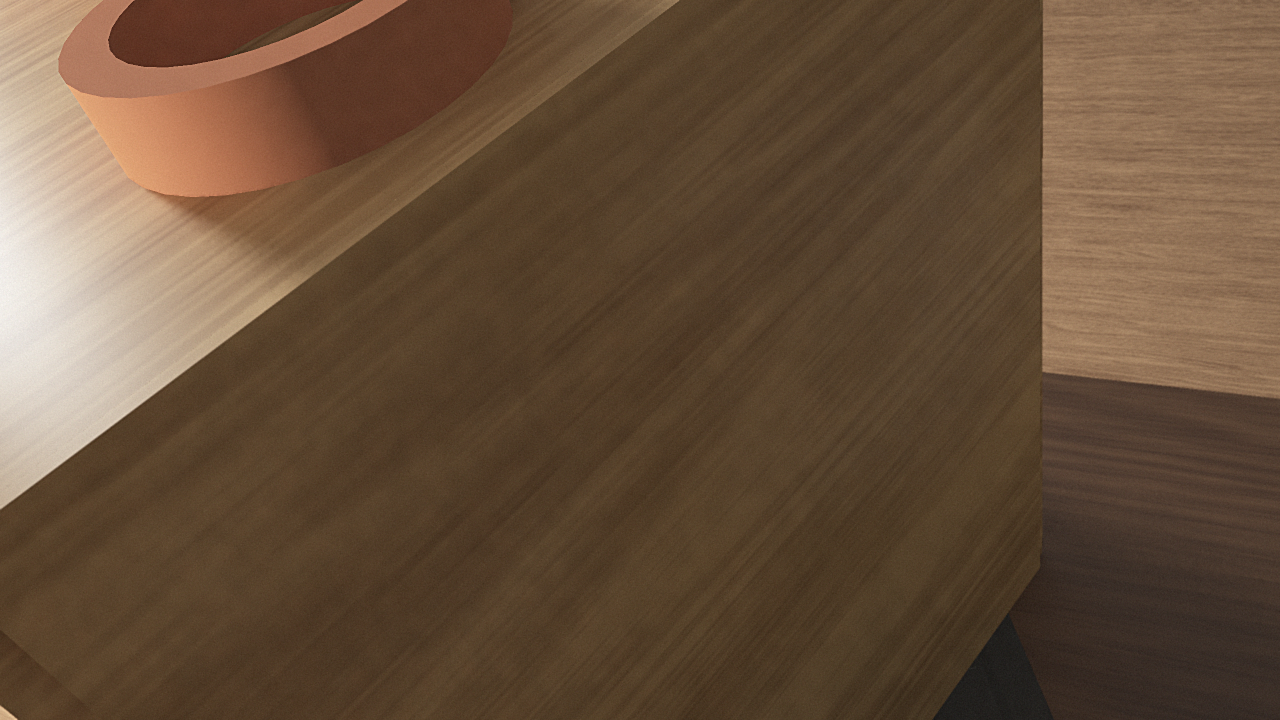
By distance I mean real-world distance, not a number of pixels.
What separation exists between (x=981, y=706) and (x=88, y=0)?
0.478 metres

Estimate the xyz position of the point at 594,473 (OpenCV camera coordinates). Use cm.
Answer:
(-1.2, 2.9, 27.9)

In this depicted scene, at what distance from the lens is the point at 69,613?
18.7cm

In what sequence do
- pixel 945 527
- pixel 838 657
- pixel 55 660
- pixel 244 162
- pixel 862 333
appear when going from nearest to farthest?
pixel 55 660 → pixel 244 162 → pixel 862 333 → pixel 838 657 → pixel 945 527

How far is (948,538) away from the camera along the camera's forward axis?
0.472m

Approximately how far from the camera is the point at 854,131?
31.4cm

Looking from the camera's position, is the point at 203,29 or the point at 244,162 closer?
the point at 244,162

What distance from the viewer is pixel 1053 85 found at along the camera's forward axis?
231.5 centimetres

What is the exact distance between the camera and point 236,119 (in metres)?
0.217

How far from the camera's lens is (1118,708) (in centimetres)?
51.8

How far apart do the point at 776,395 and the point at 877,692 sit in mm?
202

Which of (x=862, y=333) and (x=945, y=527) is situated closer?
(x=862, y=333)

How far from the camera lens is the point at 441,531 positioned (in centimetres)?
24.6

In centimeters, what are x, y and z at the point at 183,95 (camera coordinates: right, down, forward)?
(-8.9, -5.1, 21.4)

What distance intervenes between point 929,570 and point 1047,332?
57.39 inches

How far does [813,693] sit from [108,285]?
30.4 cm

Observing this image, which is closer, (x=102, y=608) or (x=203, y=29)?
(x=102, y=608)

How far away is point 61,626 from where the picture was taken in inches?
7.36

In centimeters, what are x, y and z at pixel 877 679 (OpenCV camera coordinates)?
(10.0, 13.5, 46.6)

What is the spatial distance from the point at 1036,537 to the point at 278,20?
439 mm

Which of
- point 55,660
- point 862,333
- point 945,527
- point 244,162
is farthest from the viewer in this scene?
point 945,527

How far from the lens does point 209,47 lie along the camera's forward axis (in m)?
0.282

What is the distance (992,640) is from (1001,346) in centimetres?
18.9
